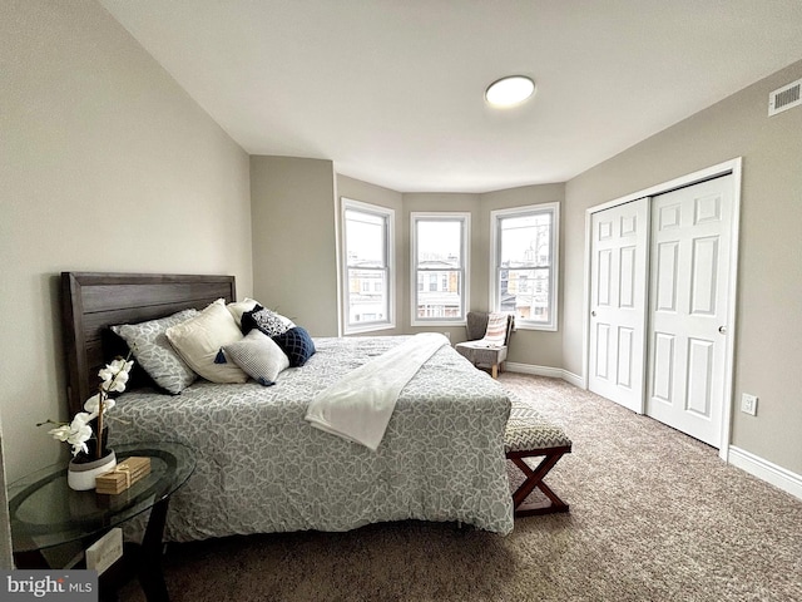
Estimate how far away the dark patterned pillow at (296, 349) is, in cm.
208.2
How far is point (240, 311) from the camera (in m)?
2.27
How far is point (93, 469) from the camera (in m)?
1.07
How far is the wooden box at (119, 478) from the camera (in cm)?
107.9
